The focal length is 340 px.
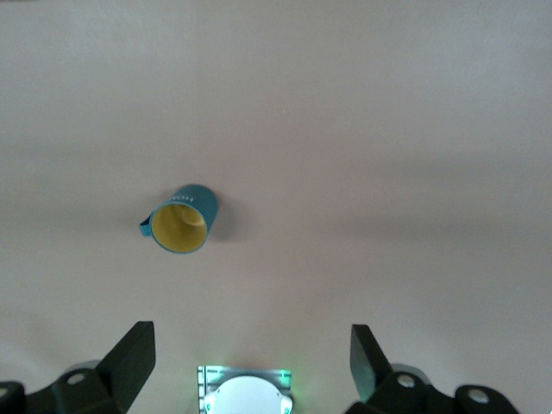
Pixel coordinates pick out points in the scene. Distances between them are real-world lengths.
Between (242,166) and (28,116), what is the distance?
339 millimetres

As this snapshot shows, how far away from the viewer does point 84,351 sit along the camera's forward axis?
2.234 ft

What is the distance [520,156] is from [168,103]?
1.823 feet

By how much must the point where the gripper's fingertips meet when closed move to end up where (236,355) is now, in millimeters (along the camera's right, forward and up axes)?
(-74, 516, -242)

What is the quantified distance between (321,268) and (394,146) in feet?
0.804

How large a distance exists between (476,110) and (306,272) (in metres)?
0.377

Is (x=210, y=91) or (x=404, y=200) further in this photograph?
(x=404, y=200)

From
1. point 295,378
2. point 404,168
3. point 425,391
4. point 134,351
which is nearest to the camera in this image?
point 425,391

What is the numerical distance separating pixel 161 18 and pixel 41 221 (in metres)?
0.396

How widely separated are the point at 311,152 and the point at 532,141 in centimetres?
34.5

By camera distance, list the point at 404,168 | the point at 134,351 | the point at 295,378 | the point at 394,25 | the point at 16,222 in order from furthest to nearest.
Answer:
the point at 295,378 → the point at 16,222 → the point at 404,168 → the point at 394,25 → the point at 134,351

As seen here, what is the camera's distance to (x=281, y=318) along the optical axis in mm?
645

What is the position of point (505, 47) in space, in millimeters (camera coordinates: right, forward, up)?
(323, 468, 229)

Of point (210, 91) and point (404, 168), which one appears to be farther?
point (404, 168)

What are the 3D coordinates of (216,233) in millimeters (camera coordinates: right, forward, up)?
(-106, 580, -43)

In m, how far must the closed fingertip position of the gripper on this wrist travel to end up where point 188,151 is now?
0.416

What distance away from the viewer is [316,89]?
1.613 ft

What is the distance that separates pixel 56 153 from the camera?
53.2 centimetres

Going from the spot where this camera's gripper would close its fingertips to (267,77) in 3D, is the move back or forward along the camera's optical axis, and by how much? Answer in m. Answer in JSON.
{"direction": "forward", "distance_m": 0.322}

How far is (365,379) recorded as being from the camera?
0.404ft

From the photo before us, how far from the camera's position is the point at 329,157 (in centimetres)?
52.9

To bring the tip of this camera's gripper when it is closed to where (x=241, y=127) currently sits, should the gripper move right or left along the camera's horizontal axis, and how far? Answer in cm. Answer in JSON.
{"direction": "left", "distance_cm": 4.5}

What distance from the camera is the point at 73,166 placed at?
53.9cm

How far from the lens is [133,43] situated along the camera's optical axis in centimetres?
47.2

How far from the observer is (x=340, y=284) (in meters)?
0.614

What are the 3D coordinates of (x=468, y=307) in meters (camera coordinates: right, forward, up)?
(0.363, 0.630, -0.189)

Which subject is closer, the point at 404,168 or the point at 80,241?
the point at 404,168
